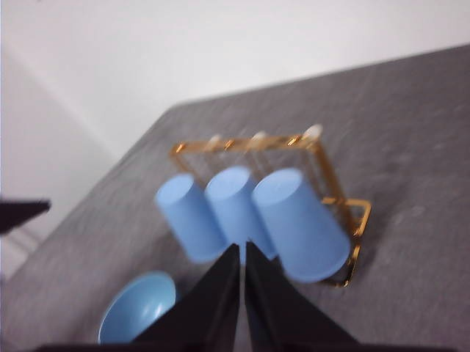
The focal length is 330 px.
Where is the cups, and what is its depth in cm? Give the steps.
Location: (301, 224)
Edges: (275, 171), (328, 277)
Span in pixels = sqrt((328 - 275)^2 + (277 - 171)^2) = 119 px
Actual span: about 12.5 cm
Distance from the camera = focal length * actual span / span in pixels = 330 * 12.5 / 119 = 34.7 cm
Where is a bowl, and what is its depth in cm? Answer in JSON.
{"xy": [140, 312], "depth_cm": 48.3}
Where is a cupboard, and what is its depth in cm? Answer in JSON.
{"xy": [358, 221], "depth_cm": 44.0}
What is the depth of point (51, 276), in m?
0.72
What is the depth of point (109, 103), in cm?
125.9
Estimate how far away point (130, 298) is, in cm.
48.2
